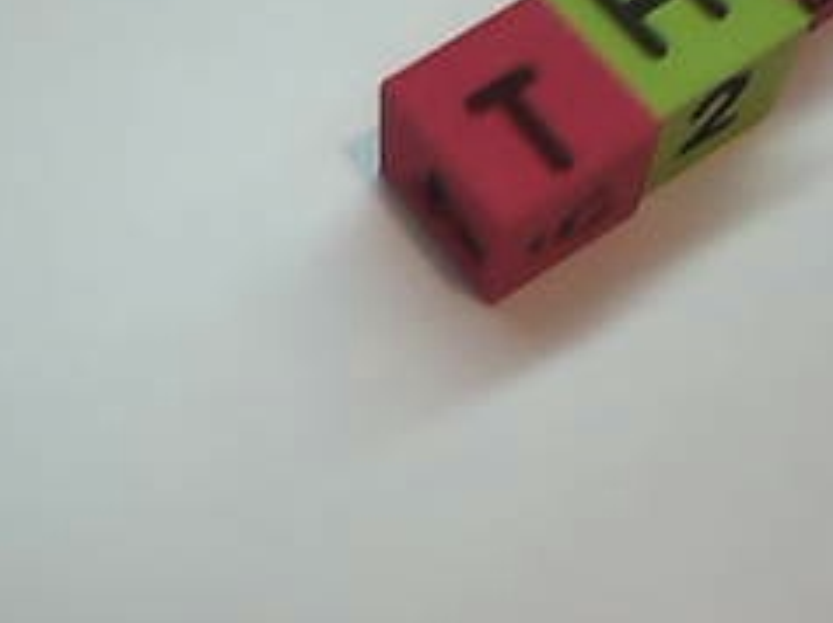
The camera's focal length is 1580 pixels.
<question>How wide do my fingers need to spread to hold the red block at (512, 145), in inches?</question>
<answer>About 2.6 in, judging by the image.</answer>
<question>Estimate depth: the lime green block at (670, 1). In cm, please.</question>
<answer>40.7 cm from the camera.</answer>
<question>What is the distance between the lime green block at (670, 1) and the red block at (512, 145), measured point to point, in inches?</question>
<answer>Approximately 2.3 in.</answer>
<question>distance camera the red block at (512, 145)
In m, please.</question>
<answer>The red block at (512, 145) sits about 0.390 m away.</answer>
